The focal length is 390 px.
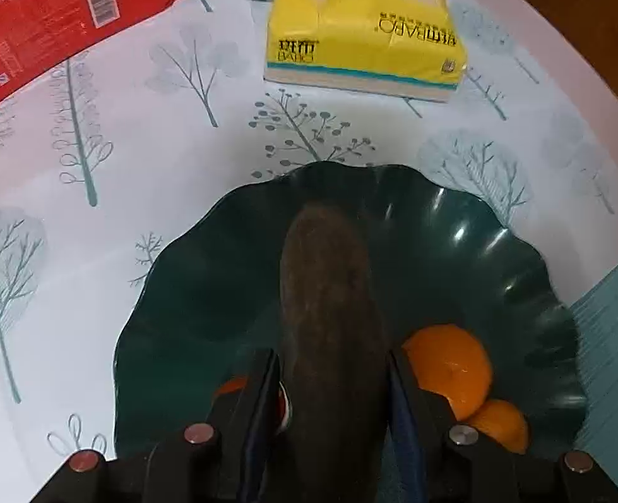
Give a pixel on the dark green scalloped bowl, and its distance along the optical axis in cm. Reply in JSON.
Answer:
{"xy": [516, 246], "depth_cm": 19.3}

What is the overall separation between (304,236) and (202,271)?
0.074 m

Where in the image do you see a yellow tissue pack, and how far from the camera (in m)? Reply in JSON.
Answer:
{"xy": [364, 37], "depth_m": 0.212}

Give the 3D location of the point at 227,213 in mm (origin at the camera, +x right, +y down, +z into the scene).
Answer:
(-39, -18, 183)

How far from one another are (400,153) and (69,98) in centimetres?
24.3

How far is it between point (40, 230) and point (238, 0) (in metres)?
0.249

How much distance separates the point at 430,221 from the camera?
0.202m

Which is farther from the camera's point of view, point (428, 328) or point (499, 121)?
point (499, 121)

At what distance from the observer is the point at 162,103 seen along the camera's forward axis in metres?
0.236

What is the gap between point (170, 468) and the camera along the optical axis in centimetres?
6.6

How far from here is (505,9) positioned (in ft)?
1.114

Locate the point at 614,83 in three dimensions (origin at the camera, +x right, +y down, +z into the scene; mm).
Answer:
(1236, -706, 1107)

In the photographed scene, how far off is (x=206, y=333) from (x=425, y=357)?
3.92 inches

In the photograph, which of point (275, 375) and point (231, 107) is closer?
point (275, 375)

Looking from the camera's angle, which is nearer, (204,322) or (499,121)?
(204,322)

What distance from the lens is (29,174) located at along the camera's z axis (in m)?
0.208

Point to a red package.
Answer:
[11, 12]

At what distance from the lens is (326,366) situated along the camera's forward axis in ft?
0.325

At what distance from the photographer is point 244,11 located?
282 millimetres

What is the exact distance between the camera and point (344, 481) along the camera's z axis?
87 millimetres
